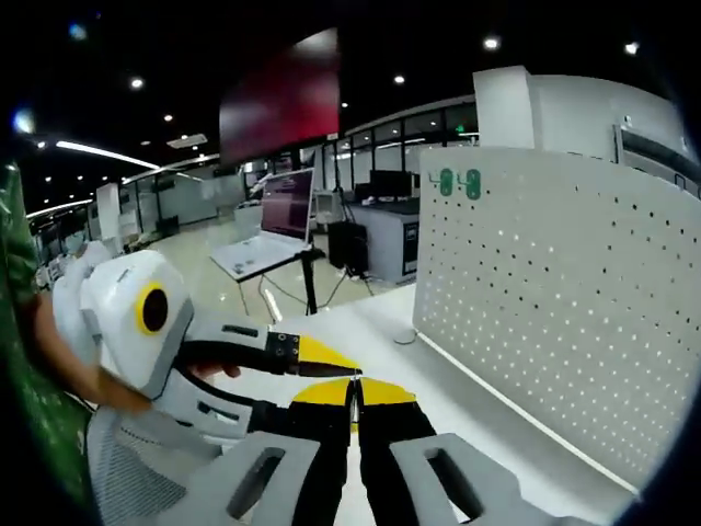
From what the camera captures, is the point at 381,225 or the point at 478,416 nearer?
the point at 478,416

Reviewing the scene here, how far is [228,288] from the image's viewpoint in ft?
8.405

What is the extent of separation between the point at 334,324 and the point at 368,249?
2159 mm

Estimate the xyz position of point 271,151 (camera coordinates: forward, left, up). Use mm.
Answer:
(591, 247, 355)

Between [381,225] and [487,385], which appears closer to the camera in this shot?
[487,385]

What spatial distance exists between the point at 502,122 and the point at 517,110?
252mm

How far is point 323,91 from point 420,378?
0.653 meters

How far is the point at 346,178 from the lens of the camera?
213.42 inches

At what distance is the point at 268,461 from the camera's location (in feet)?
0.148

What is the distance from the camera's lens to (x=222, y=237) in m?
4.654

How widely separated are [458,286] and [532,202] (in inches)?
7.34

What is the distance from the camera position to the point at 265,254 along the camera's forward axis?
2.239 ft

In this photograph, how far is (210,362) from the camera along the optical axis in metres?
0.138

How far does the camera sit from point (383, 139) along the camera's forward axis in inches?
173.29

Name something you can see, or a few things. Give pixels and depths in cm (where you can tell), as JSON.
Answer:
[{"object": "monitor", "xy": [287, 203], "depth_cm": 74.7}, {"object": "pegboard", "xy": [548, 318], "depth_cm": 21.2}, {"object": "grey mesh chair", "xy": [121, 482]}]

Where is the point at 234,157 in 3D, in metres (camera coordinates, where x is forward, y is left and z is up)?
(0.688, 0.435, 0.415)

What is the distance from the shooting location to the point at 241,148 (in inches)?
25.77

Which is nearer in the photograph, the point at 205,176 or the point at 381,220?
the point at 381,220
